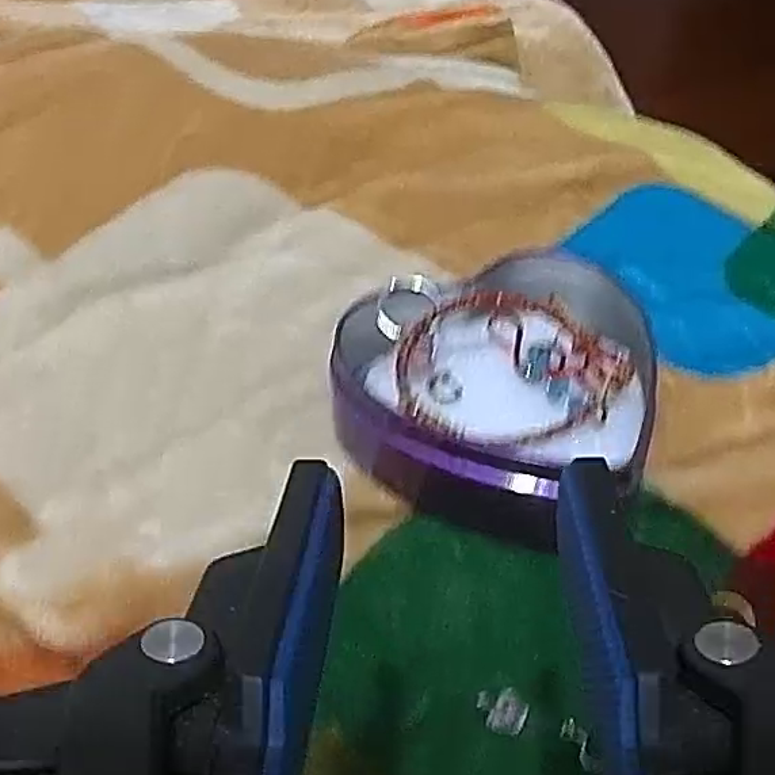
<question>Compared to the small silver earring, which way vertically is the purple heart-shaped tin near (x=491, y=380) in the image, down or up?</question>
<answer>up</answer>
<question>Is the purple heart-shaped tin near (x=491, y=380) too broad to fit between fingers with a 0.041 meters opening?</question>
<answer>yep</answer>
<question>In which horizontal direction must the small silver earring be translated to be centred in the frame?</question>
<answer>left</answer>
